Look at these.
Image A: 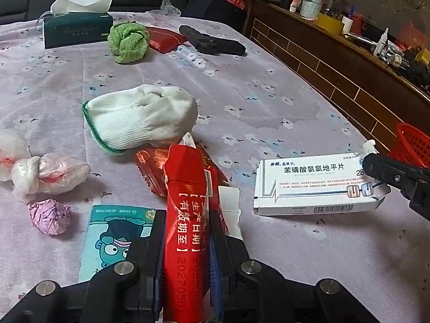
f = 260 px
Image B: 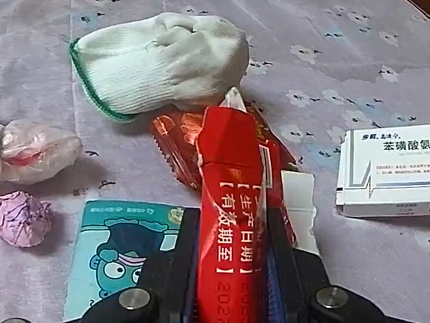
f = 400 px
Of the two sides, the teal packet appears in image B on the left.
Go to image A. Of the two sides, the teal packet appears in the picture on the left.
